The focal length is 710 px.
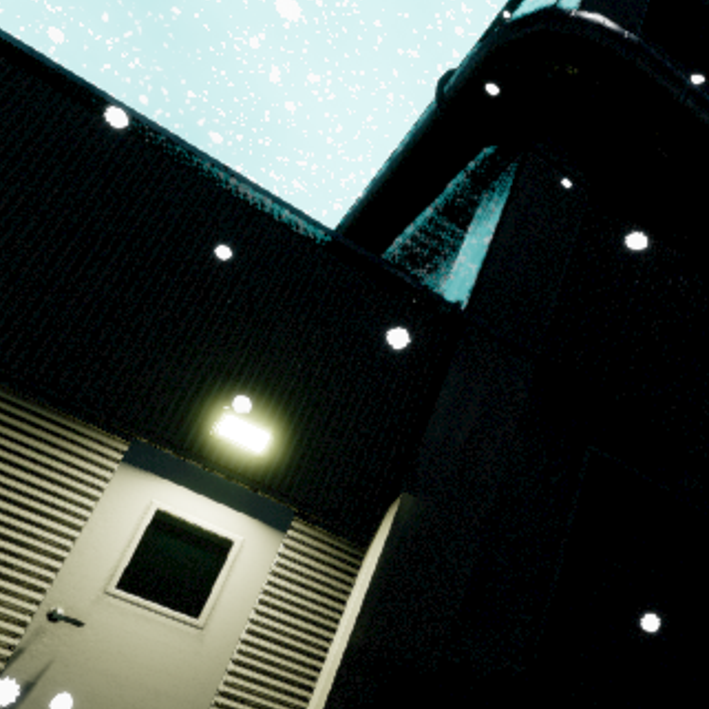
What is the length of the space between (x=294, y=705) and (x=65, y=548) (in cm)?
223

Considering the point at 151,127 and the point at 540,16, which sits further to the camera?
the point at 540,16

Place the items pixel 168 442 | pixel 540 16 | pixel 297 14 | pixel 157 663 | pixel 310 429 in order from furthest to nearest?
1. pixel 540 16
2. pixel 310 429
3. pixel 168 442
4. pixel 157 663
5. pixel 297 14

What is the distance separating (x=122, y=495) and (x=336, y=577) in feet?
6.34

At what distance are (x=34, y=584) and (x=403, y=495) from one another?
301 centimetres

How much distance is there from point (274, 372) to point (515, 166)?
13.0 feet

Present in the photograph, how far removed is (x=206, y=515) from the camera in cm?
613

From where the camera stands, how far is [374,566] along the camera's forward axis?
623 cm

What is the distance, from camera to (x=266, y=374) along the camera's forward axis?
21.7ft

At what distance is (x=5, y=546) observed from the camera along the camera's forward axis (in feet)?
18.2

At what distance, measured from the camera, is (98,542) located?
5802 mm

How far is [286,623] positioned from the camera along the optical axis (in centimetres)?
604

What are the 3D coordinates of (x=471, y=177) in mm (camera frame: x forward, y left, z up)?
(11196, -1908, 2774)

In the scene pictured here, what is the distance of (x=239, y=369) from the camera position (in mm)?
6558

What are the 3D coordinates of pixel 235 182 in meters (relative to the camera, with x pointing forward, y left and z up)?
(6.86, 1.06, 1.58)

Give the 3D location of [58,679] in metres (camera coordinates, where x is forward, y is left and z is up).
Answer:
(5.44, 2.15, -2.42)

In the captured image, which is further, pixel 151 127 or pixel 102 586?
pixel 151 127

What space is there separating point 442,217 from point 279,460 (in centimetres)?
647

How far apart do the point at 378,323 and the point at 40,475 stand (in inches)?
129

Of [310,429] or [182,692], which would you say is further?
[310,429]

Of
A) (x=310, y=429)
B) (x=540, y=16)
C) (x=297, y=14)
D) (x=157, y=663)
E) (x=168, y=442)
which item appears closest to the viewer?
(x=297, y=14)

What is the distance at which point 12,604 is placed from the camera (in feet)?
17.9

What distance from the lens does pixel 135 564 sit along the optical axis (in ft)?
19.2
